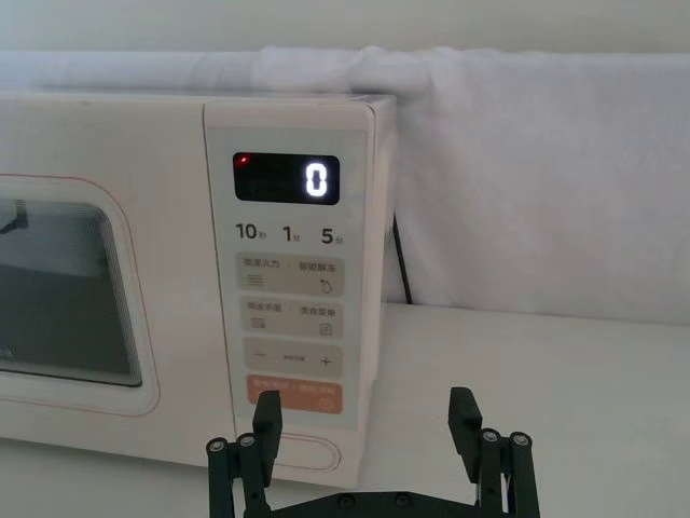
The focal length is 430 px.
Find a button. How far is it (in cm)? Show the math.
Position in the image: (300, 394)
Endpoints: (247, 388), (342, 400)
Span in the image = √((342 − 247)² + (400 − 388)²) = 96 px
True span ≈ 5.8 cm
Distance = focal length × true span ÷ span in the image = 430 × 5.8 ÷ 96 = 26.0 cm
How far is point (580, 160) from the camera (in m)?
0.443
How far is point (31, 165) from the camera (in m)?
0.223
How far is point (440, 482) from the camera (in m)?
0.304
